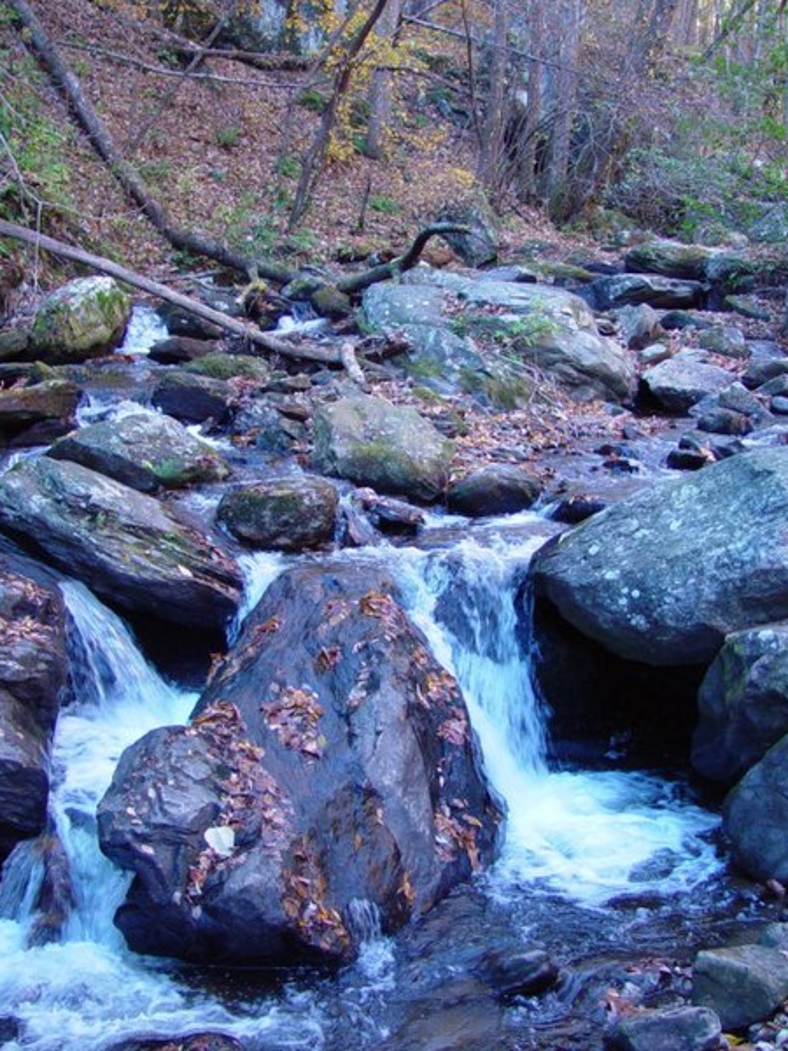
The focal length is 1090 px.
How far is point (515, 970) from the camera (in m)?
5.094
